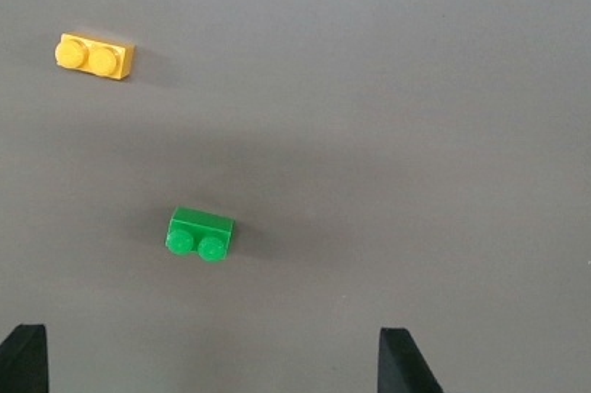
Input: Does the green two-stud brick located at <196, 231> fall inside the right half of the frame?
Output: no
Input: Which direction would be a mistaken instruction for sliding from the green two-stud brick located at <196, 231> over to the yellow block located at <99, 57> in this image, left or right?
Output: right
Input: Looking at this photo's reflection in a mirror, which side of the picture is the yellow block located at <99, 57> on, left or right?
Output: right
